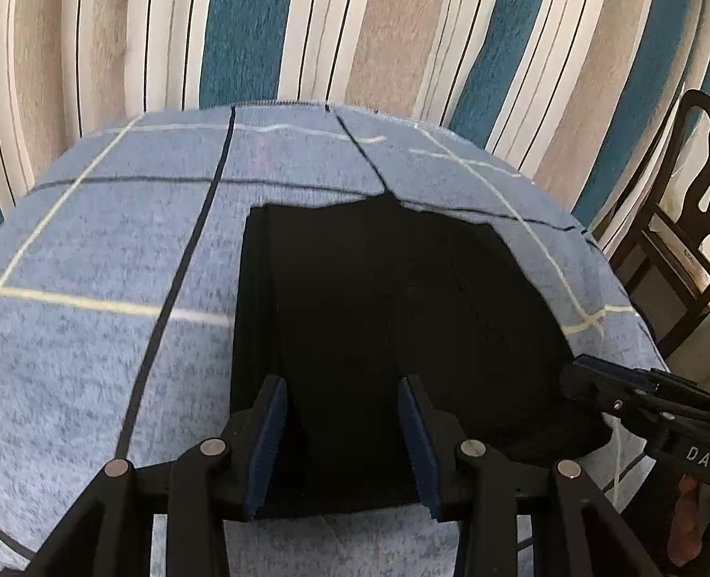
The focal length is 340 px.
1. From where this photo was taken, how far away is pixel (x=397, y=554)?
It's about 4.5in away.
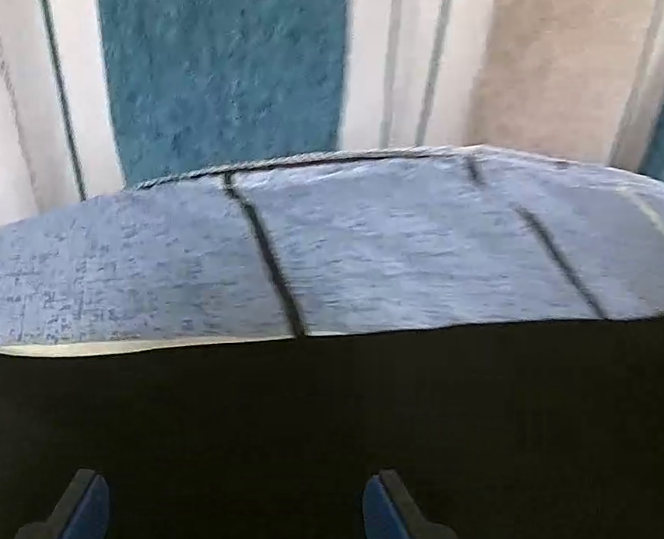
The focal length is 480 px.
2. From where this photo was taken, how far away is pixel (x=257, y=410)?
It's about 6.0in away.
